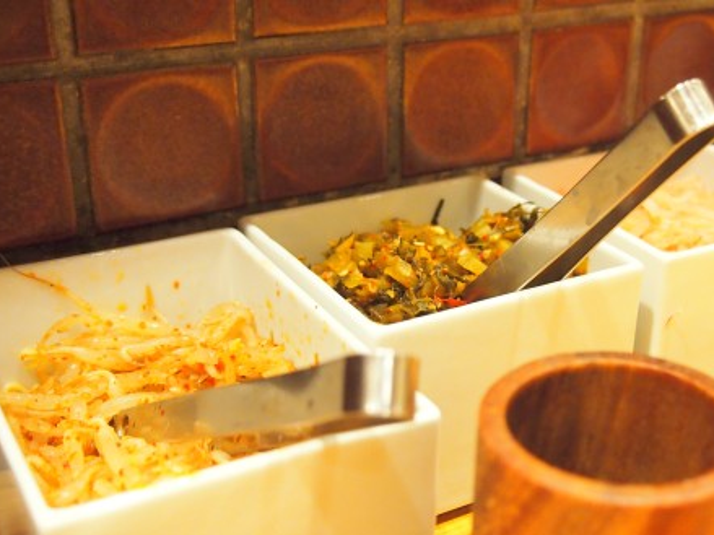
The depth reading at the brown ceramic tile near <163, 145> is 763 millimeters.
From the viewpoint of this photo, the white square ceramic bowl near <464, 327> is 698 millimeters away.
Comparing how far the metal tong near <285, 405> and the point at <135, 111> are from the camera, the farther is the point at <135, 111>.
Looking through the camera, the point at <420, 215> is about 837 millimeters away.
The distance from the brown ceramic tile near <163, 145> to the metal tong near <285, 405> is 213 millimeters.
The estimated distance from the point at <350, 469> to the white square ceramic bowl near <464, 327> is 99 millimeters.
